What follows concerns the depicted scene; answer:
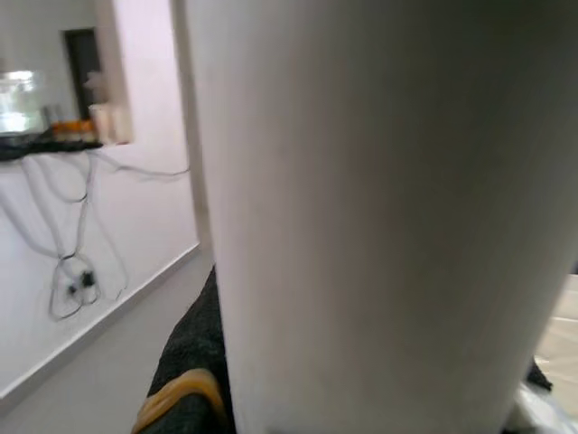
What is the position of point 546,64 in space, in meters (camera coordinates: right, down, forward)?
(0.030, -0.017, 0.042)

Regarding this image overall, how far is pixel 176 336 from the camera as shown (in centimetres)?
7.2

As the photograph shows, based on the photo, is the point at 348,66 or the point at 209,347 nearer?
the point at 348,66

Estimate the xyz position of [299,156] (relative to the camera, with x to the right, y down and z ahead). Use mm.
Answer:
(1, -8, 50)

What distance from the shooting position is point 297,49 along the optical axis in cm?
4.5

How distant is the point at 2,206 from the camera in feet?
3.946

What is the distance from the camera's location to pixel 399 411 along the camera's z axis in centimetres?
6.3

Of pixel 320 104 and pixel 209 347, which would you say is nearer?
pixel 320 104

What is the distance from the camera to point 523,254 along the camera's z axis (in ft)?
0.164

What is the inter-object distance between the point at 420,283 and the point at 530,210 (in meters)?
0.017

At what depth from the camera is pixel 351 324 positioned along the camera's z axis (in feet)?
0.184

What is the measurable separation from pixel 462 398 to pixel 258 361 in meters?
0.035

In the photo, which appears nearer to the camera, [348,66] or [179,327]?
[348,66]

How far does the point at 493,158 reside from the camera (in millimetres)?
45

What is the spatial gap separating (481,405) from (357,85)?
0.057 metres

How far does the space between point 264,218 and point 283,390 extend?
3.2cm

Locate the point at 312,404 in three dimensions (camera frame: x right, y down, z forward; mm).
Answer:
(4, 34, 64)

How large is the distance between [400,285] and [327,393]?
0.083ft

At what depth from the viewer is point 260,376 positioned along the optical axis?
64 millimetres

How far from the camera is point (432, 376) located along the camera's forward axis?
59mm
